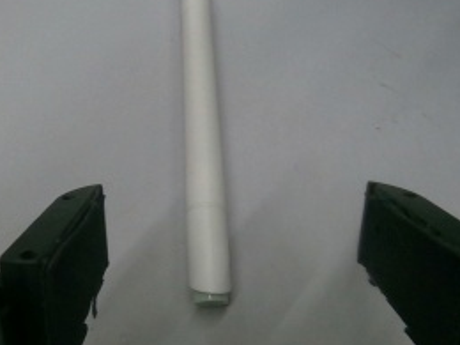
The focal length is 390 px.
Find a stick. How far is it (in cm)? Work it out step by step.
Pixel: (206, 151)
Opposite edges: (186, 140), (220, 139)
Apparent size = √((220 − 186)² + (140 − 139)²) = 34 px
True size ≈ 1.2 cm
Distance = focal length × true size / apparent size = 390 × 1.2 / 34 = 13.8 cm
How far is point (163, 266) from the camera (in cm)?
12.3
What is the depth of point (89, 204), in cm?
8.6
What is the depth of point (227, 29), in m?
0.168
